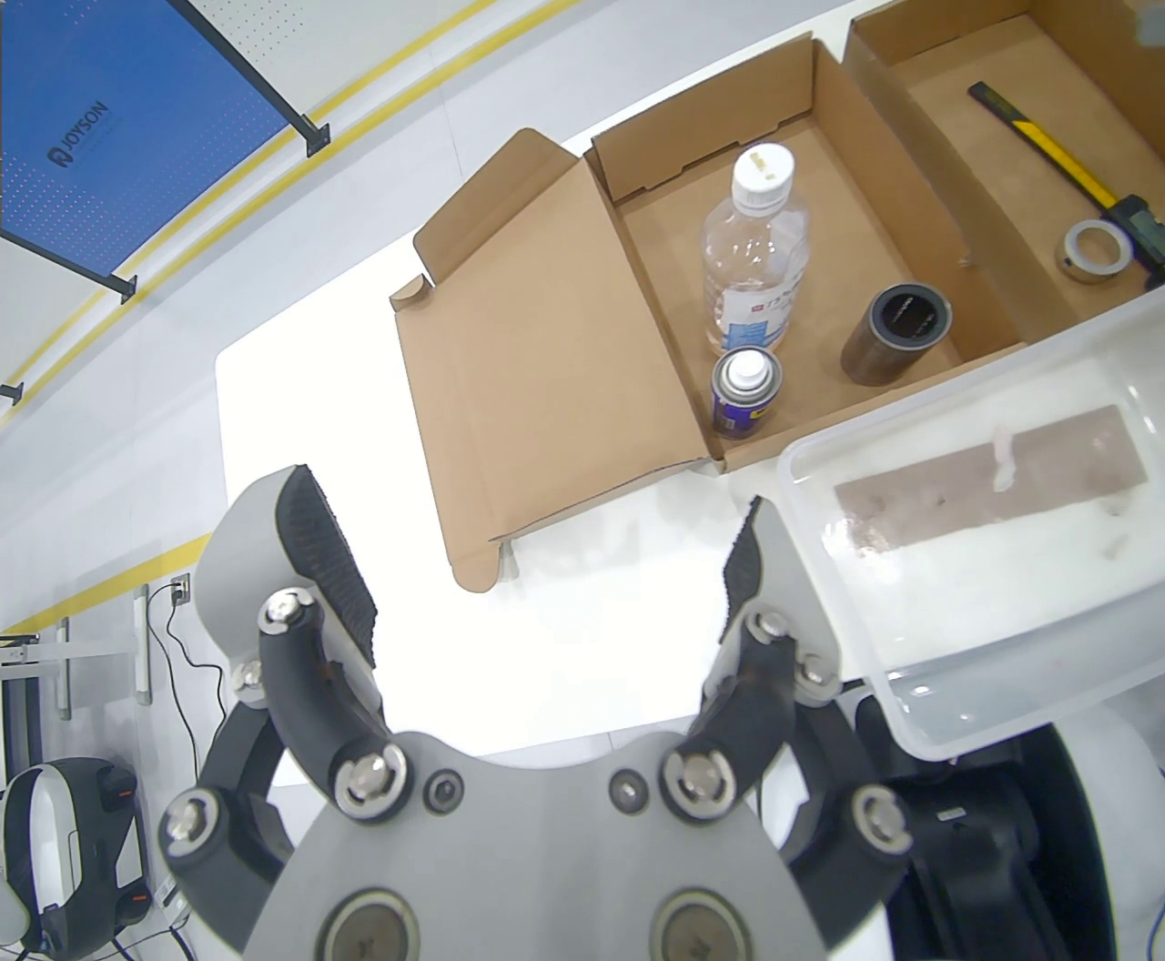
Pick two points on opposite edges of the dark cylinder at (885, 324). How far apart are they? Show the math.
Actual size ≈ 4.8 cm
Edge pixels: (869, 306), (916, 359)
Apparent size = √((916 - 869)² + (359 - 306)²) = 71 px
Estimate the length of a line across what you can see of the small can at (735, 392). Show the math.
Actual size ≈ 4.1 cm
Edge pixels: (712, 392), (777, 392)
Apparent size = 777 - 712 = 65 px
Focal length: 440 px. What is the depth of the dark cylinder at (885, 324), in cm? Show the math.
Depth = focal length × actual size / apparent size = 440 × 4.8 / 71 = 29.7 cm
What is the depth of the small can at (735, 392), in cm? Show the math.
Depth = focal length × actual size / apparent size = 440 × 4.1 / 65 = 27.8 cm
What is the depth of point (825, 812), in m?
0.07
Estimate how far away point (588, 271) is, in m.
0.38
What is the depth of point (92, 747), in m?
1.80
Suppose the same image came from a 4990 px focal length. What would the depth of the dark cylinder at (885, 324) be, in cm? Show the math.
Depth = focal length × actual size / apparent size = 4990 × 4.8 / 71 = 337.4 cm
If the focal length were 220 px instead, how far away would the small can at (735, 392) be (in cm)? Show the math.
Depth = focal length × actual size / apparent size = 220 × 4.1 / 65 = 13.9 cm
